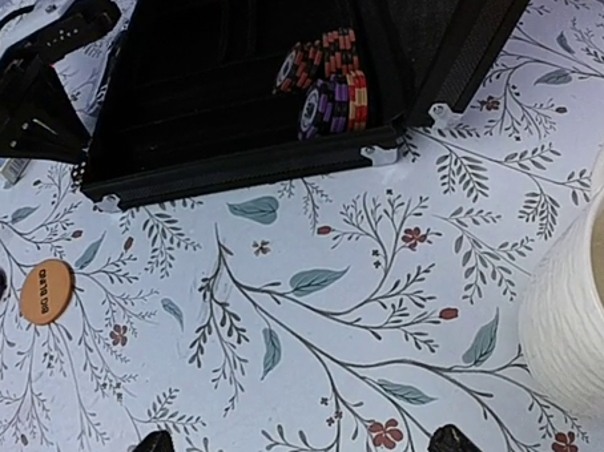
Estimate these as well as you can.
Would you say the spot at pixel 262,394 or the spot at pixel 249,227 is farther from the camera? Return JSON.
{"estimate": "spot at pixel 249,227"}
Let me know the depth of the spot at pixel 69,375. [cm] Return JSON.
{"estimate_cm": 24.7}
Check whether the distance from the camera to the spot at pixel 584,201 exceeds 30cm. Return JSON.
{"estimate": false}
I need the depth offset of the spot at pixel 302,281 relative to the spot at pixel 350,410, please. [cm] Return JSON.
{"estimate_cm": 3.8}
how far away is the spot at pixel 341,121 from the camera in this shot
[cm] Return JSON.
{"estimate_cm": 25.5}
